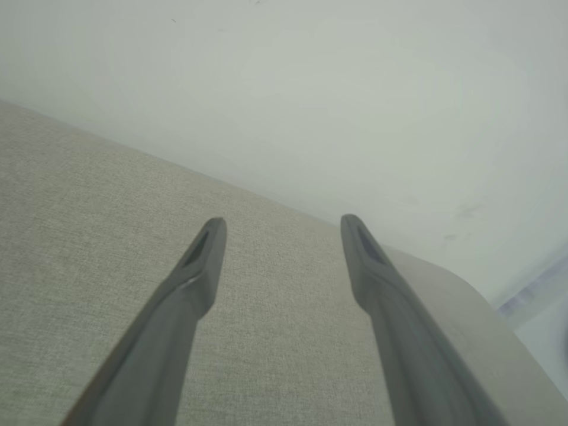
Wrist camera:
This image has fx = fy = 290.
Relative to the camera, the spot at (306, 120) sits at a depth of 57.7 cm.
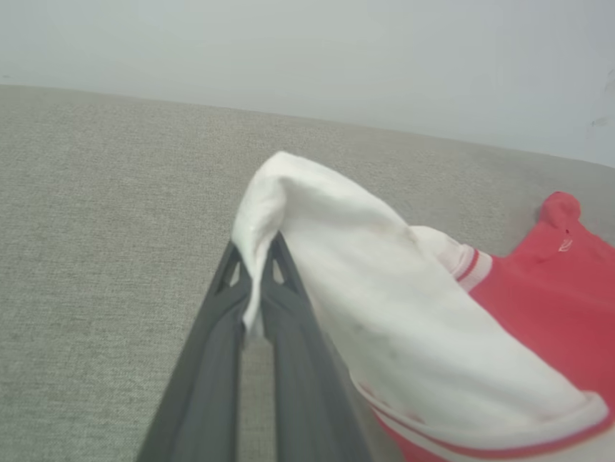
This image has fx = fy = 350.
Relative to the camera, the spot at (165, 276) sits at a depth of 20.2 cm.
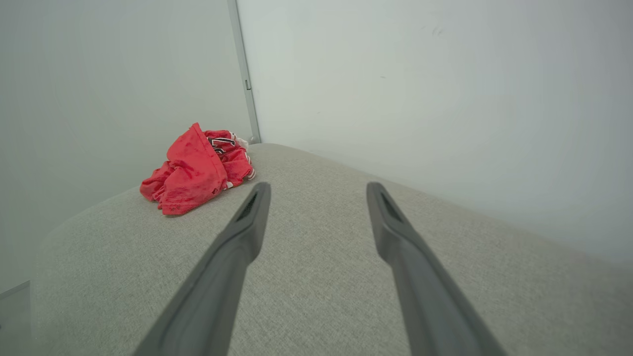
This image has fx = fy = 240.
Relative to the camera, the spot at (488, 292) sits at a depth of 23.7 cm.
